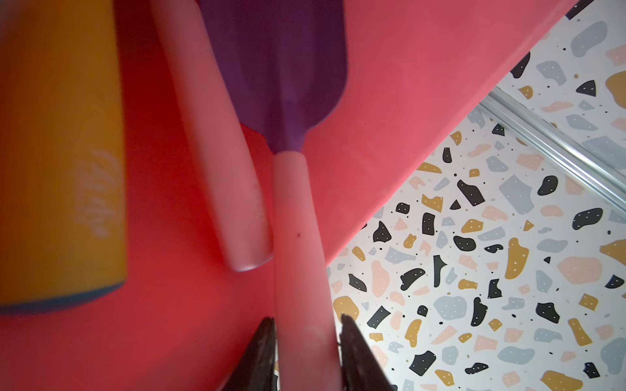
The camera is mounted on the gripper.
**Question:** At what distance from the camera does pixel 568,215 appear?
**Answer:** 410 mm

**Question:** At what distance from the camera does pixel 517,198 appear?
**Answer:** 426 mm

**Question:** At what distance from the camera does pixel 517,163 appear?
**Answer:** 424 mm

**Question:** At what distance from the camera does pixel 508,279 appear?
**Answer:** 433 mm

**Question:** At what distance from the camera does pixel 314,282 appear?
**Answer:** 82 mm

**Question:** At what distance from the camera does pixel 481,262 appear?
**Answer:** 441 mm

**Question:** Is pixel 249,368 less than 50 mm from the camera? Return a boolean.
**Answer:** false

